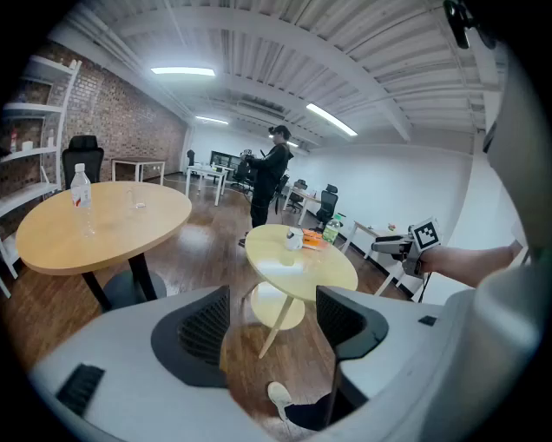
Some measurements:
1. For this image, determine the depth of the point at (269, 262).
0.49 meters.
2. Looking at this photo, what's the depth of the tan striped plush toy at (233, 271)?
Not in view.
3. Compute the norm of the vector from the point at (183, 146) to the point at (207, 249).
5.57 meters.
